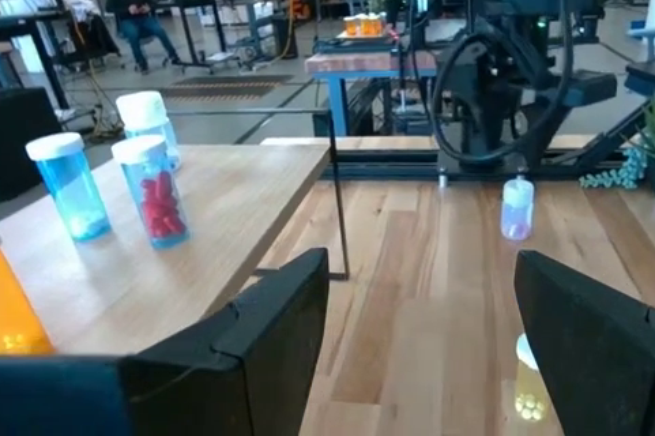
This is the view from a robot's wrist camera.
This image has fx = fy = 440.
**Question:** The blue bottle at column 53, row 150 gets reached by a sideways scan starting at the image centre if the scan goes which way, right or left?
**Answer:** left

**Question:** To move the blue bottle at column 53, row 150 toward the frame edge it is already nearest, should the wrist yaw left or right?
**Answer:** right

